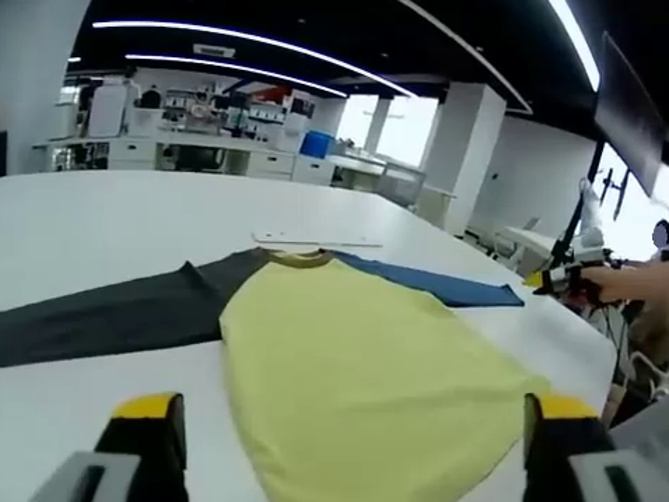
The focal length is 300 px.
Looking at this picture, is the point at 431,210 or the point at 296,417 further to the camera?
the point at 431,210

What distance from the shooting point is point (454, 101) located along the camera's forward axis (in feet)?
13.68

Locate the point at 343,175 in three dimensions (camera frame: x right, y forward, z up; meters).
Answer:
(0.105, 3.529, 0.924)

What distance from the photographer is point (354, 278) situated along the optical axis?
0.48 meters

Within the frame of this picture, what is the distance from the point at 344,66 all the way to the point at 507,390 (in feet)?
19.95

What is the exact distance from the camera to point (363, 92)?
6.34 metres

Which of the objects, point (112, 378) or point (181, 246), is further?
point (181, 246)

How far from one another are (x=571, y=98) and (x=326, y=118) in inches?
209.52

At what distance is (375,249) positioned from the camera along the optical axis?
0.66m

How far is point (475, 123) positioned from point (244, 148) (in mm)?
3452

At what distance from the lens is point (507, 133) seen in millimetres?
4573

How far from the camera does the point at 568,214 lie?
367.2 cm

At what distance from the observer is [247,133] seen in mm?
5347

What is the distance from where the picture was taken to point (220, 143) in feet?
7.71

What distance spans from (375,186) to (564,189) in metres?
3.41

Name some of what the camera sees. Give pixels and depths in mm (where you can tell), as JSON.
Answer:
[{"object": "dark grey sleeve", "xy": [101, 320], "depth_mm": 235}, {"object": "white table", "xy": [59, 239]}, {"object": "thin pale strip", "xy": [318, 239], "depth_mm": 621}, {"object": "blue sleeve", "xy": [444, 284], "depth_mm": 563}]

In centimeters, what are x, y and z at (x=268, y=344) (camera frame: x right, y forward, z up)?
(-6.9, 28.6, -9.5)

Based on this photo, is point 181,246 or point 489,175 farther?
point 489,175
